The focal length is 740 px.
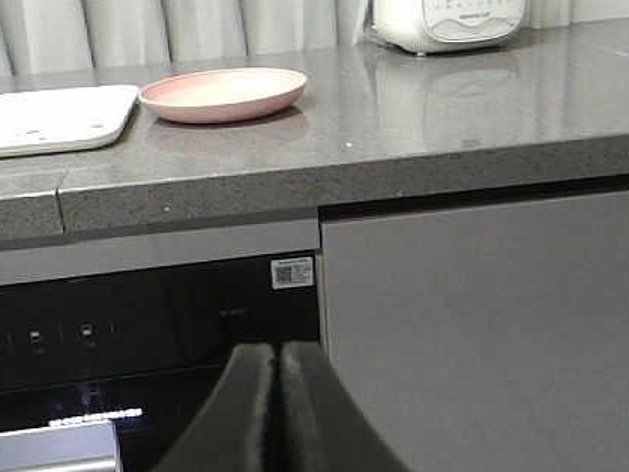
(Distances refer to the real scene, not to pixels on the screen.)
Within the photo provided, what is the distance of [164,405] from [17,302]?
178 millimetres

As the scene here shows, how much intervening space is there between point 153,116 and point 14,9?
497 millimetres

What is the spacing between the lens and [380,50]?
3.908 feet

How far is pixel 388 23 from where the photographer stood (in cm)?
113.8

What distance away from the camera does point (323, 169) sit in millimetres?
660

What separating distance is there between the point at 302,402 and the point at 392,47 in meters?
1.171

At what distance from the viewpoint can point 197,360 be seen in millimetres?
737

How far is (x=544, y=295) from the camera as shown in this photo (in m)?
0.753

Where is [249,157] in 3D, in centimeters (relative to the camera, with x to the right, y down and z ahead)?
(-6.1, -7.4, 69.7)

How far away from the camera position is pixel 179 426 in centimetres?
76.4

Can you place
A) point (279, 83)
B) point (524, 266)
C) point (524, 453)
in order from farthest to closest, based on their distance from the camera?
point (279, 83)
point (524, 453)
point (524, 266)

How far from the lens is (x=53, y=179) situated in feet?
2.185

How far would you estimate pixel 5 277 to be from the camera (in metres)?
0.672

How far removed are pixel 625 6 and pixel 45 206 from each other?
1.092 m

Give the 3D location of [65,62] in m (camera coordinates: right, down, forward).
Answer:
(-0.414, -0.288, 1.213)

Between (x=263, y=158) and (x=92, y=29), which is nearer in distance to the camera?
(x=263, y=158)

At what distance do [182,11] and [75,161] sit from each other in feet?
1.947

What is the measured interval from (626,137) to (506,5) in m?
0.451

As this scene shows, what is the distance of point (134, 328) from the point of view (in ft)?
2.340

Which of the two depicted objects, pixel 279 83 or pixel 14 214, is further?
pixel 279 83

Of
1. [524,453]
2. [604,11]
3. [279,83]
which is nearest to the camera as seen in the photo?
[524,453]

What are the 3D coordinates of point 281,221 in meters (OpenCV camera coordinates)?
(-0.031, -0.013, 0.689)

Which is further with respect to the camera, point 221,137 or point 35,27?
point 35,27
